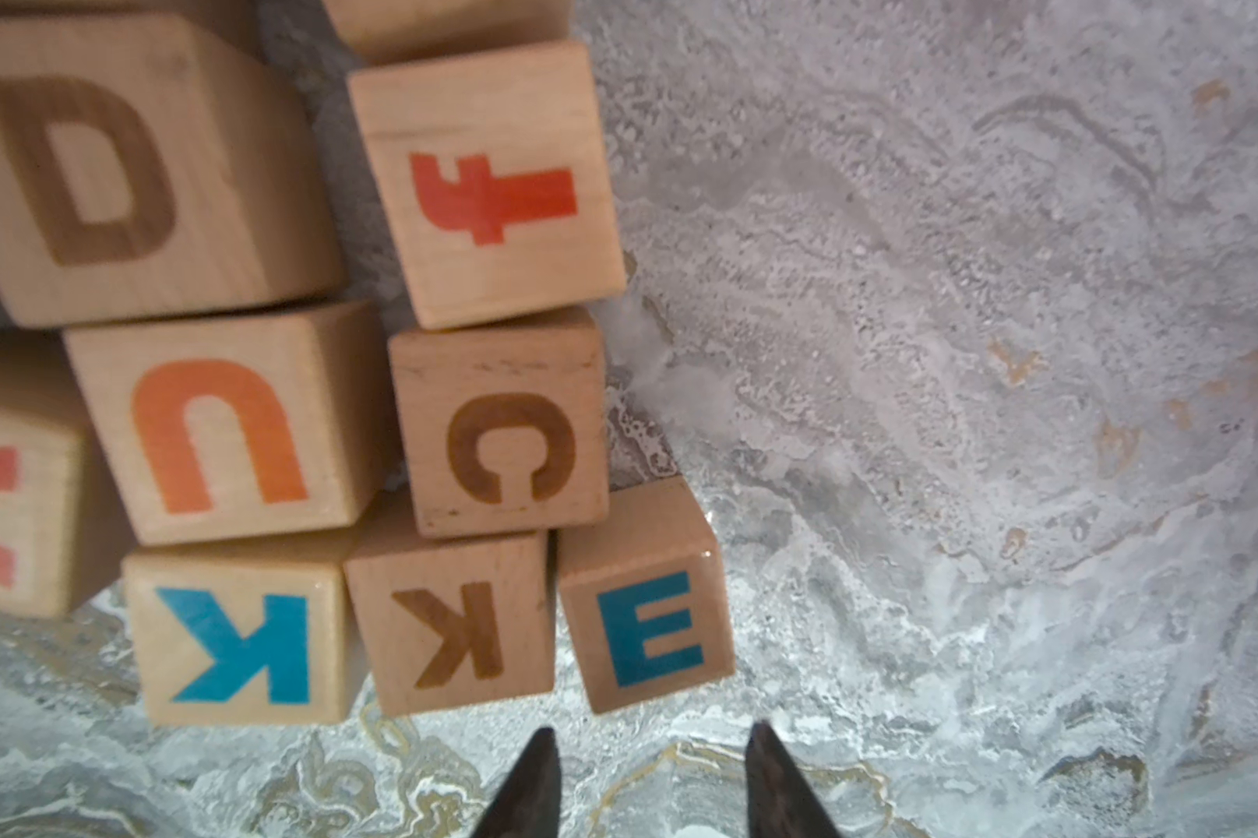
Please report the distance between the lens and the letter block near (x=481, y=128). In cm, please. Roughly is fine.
7 centimeters.
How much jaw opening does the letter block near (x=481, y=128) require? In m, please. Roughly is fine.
0.03 meters.
